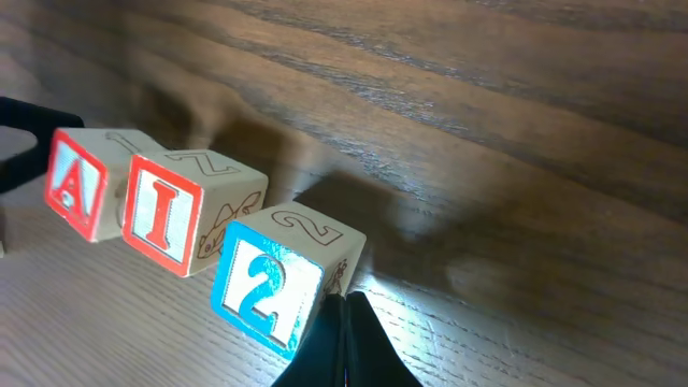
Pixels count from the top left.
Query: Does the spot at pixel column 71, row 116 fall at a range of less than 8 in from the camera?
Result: Yes.
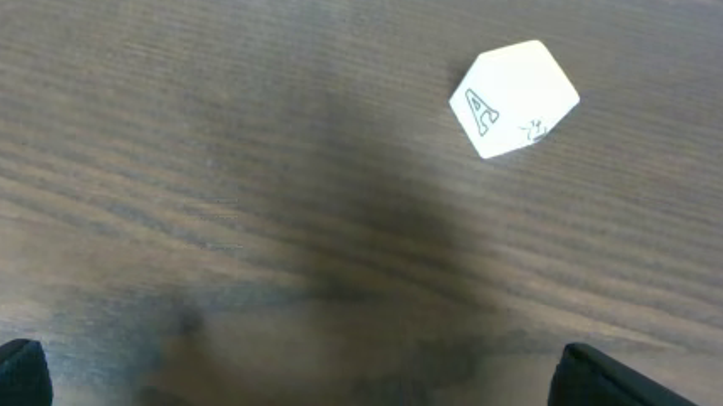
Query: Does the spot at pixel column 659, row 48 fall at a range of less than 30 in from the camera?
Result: Yes.
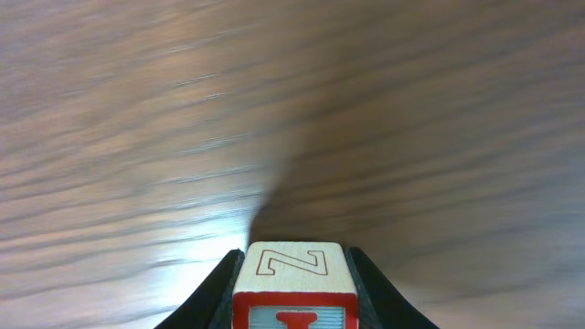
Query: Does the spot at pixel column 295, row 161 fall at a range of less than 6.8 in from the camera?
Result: Yes.
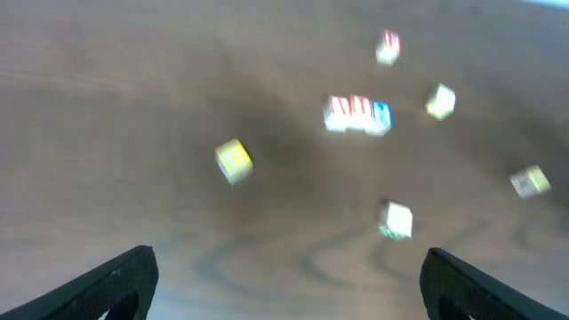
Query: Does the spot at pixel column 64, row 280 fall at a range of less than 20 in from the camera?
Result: Yes.
